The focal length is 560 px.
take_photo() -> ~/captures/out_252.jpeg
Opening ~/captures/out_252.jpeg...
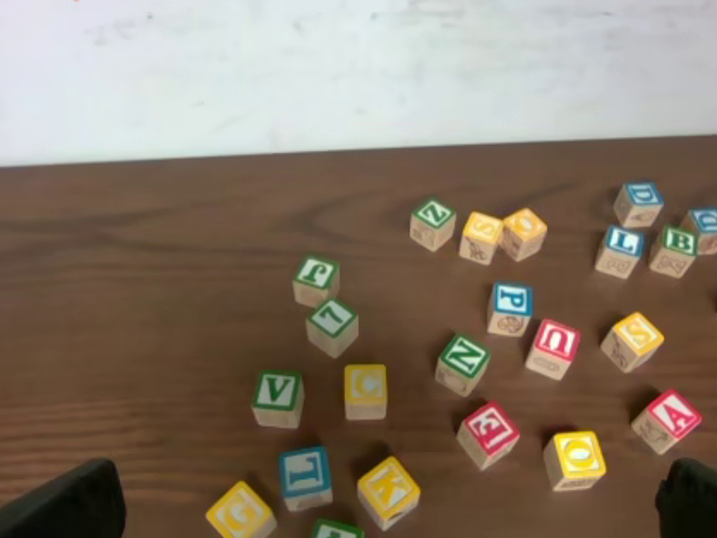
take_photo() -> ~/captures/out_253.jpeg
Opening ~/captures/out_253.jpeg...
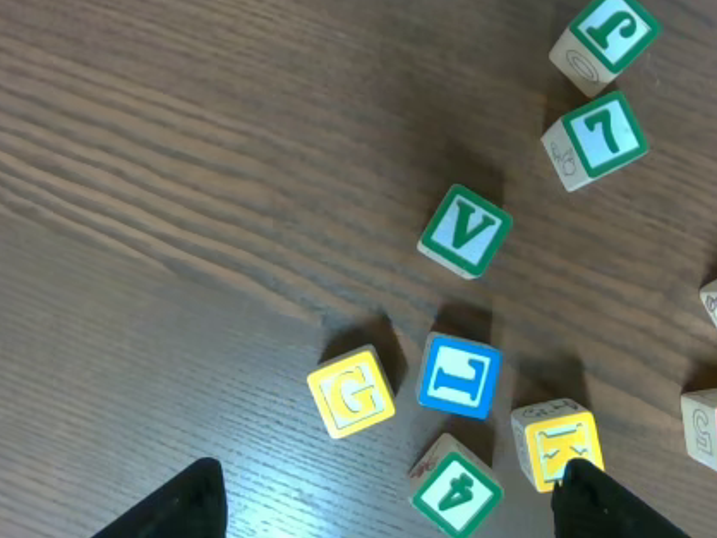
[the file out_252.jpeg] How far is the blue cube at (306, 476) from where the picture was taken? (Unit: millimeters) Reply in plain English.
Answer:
356 mm or so.
